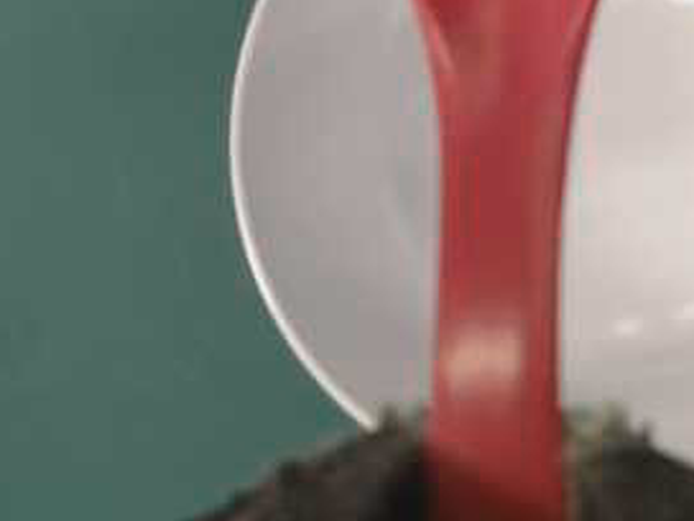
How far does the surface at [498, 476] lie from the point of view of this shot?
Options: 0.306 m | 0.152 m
0.152 m
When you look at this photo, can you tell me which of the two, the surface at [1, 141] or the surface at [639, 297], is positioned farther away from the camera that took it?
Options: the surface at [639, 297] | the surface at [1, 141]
the surface at [1, 141]
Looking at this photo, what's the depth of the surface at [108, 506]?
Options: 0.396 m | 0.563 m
0.396 m
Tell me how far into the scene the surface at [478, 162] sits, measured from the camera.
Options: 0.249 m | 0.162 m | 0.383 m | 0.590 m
0.162 m
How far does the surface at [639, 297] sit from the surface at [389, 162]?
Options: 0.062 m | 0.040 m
0.062 m
